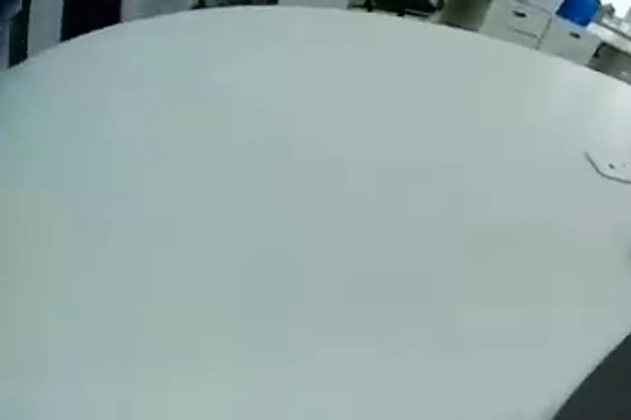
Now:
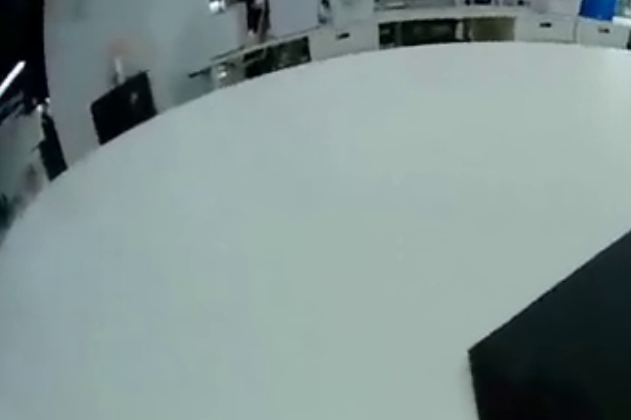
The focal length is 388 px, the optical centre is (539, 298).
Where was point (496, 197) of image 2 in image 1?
[389, 250]
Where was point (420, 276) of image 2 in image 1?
[294, 343]
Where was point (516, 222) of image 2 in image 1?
[401, 290]
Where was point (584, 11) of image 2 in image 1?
[562, 11]
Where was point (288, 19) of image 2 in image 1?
out of view
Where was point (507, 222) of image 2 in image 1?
[392, 288]
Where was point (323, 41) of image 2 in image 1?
out of view
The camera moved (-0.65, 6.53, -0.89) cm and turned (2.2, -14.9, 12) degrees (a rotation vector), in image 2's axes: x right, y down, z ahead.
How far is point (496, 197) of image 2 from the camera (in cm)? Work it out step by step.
In image 1: (389, 250)
Lens distortion: too large to triangulate
Depth ≈ 27.2 cm
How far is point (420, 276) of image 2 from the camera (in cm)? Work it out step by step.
In image 1: (294, 343)
Lens distortion: too large to triangulate
Depth ≈ 20.8 cm
